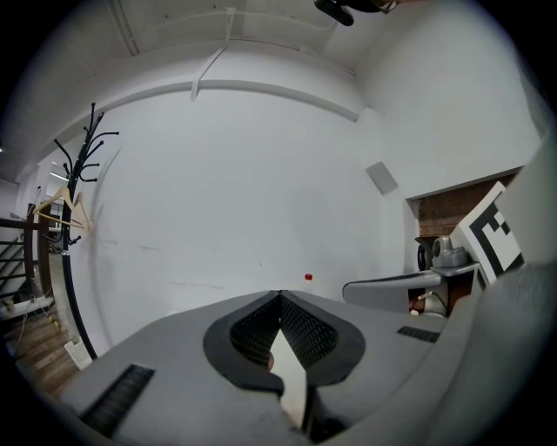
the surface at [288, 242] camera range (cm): 65.1
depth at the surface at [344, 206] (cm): 74.6
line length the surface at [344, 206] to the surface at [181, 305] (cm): 105.1
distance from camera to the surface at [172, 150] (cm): 57.7
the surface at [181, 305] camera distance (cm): 50.4
